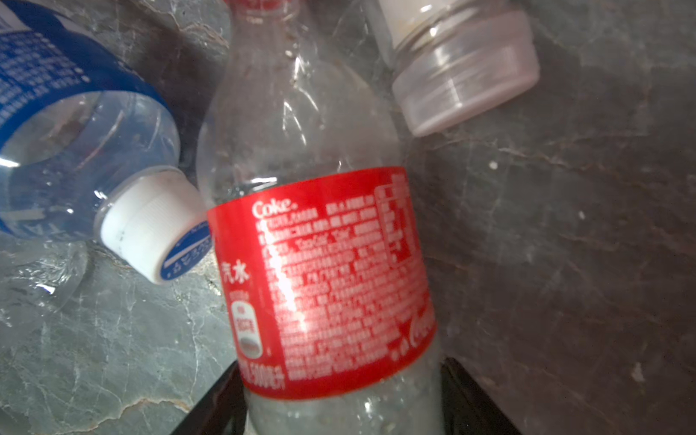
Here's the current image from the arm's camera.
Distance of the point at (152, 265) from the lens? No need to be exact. About 9cm.
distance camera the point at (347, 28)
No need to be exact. About 12cm.
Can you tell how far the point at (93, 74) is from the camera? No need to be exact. About 8cm.
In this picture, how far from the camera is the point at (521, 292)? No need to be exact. About 12cm.
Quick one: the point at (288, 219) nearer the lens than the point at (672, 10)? Yes.
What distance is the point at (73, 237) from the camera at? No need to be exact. About 9cm.
